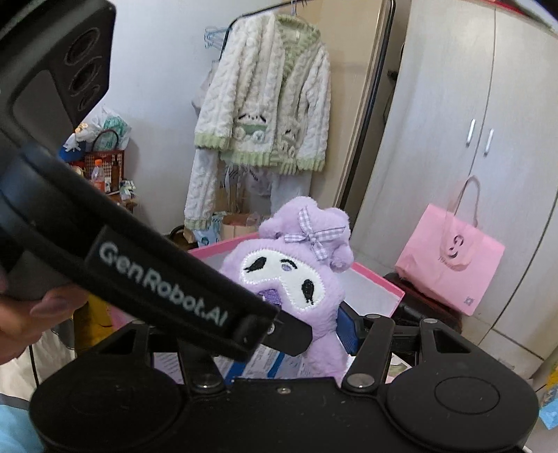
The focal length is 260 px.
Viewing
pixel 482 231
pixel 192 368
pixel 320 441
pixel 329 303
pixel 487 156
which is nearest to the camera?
pixel 320 441

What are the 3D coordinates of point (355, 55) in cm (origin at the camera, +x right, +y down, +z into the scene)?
(33.3, -87.1, 90.7)

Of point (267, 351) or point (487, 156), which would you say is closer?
point (267, 351)

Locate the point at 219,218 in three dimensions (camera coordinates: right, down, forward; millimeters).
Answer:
(-324, -145, 1301)

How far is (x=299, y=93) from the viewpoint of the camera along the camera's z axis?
0.921 meters

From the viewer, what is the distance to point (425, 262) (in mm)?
743

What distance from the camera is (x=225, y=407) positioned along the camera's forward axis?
0.161ft

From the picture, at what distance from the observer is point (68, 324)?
26.47 inches

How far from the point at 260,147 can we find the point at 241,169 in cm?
60.4

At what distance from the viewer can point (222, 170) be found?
996 millimetres

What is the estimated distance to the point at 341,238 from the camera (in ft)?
0.477

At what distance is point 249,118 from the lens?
0.843 metres

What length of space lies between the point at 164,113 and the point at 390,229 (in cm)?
126.0

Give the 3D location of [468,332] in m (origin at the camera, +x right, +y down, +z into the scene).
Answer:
(0.729, 0.338, 0.787)

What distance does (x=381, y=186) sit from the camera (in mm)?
917

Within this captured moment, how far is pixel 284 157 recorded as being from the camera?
1014mm

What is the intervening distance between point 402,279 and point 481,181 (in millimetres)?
457

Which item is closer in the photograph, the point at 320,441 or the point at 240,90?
the point at 320,441

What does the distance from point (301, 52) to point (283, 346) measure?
42.66 inches

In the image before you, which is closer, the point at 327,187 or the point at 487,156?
the point at 487,156

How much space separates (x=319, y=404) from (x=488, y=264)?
0.854m

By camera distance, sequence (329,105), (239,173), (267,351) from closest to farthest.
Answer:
(267,351), (329,105), (239,173)

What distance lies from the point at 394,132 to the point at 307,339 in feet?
3.076
